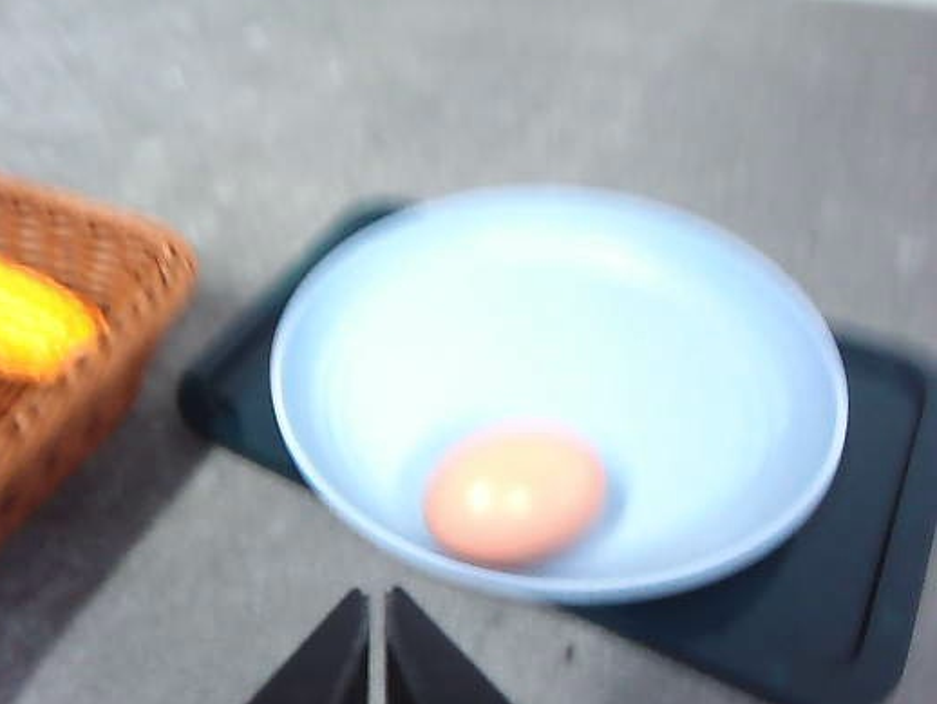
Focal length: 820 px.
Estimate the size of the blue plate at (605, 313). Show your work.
True size ≈ 19.2 cm
Opposite edges: (274, 394), (845, 394)
Size in pixels = 845 - 274 = 571 px
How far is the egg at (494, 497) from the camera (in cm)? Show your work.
True size ≈ 5.4 cm
Opposite edges: (425, 497), (603, 497)
Size in pixels = 603 - 425 = 178 px
Distance from the camera = focal length * true size / size in pixels = 820 * 5.4 / 178 = 24.9 cm
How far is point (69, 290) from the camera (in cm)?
34.3
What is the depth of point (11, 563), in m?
0.289
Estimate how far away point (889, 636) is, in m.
0.241
